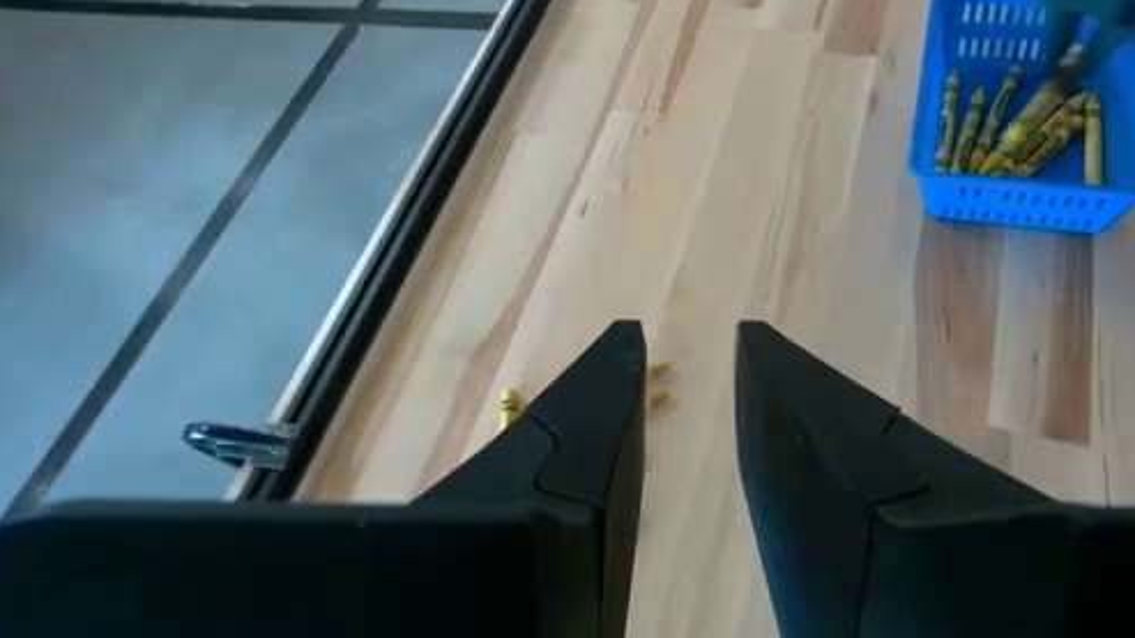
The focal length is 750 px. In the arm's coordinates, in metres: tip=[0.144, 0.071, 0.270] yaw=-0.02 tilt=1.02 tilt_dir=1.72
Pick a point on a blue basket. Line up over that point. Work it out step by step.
Blue basket: pixel (986, 17)
Going straight down, the gripper lands: below the picture
Error right in the picture ≈ 0.155 m
Error up in the picture ≈ 0.333 m
Picture right, in the arm's axes = (cos(yaw), sin(yaw)) = (cos(-0.02), sin(-0.02)) = (1.000, -0.020)
Picture up, in the arm's axes = (-sin(yaw), cos(yaw)) = (0.020, 1.000)
Move = error right · picture right + error up · picture up = 0.155 · (1.000, -0.020) + 0.333 · (0.020, 1.000) = (0.162, 0.330) m
Target = tip + move = (0.144, 0.071) + (0.162, 0.330) = (0.306, 0.401) m
Distance to move = √(0.162² + 0.330²) = 0.368 m
Lined up before the move (within 0.02 m)? 0.368 ≥ 0.02, so no
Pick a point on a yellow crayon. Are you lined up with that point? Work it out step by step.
Yellow crayon: pixel (977, 100)
Going straight down, the gripper lands: below the picture
Error right in the picture ≈ 0.141 m
Error up in the picture ≈ 0.292 m
Picture right, in the arm's axes = (cos(yaw), sin(yaw)) = (cos(-0.02), sin(-0.02)) = (1.000, -0.020)
Picture up, in the arm's axes = (-sin(yaw), cos(yaw)) = (0.020, 1.000)
Move = error right · picture right + error up · picture up = 0.141 · (1.000, -0.020) + 0.292 · (0.020, 1.000) = (0.147, 0.289) m
Target = tip + move = (0.144, 0.071) + (0.147, 0.289) = (0.291, 0.360) m
Distance to move = √(0.147² + 0.289²) = 0.324 m
Lined up (within 0.02 m)? 0.324 ≥ 0.02, so no
